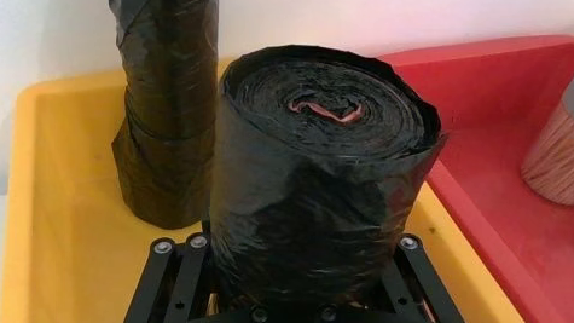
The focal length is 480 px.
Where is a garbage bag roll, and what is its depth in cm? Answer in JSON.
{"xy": [323, 172], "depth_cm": 9.4}
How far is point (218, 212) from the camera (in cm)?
12.5
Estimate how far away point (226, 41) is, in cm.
28.4
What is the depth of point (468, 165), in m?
0.342
